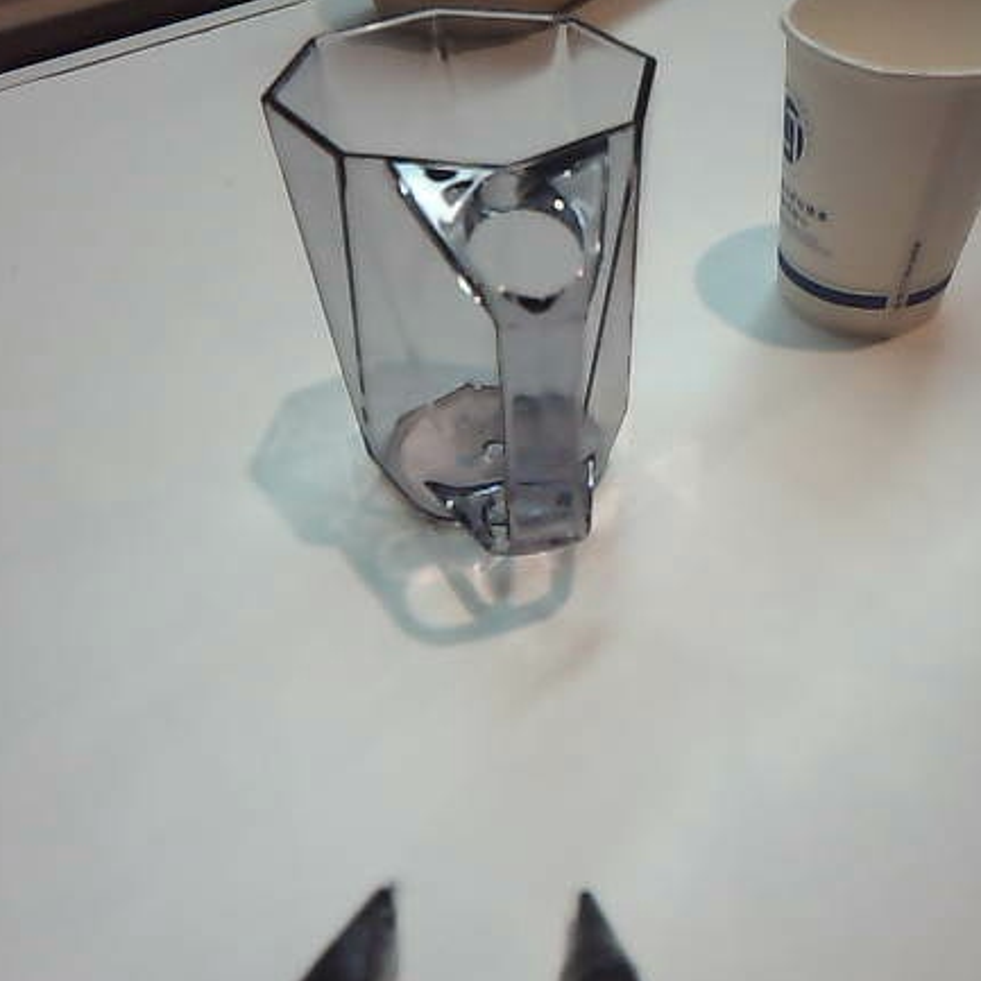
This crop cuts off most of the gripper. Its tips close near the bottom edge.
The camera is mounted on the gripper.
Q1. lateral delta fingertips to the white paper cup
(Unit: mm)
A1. right by 82 mm

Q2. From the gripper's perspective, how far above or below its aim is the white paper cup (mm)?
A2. up by 31 mm

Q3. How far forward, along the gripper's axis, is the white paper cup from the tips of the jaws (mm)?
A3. 224 mm

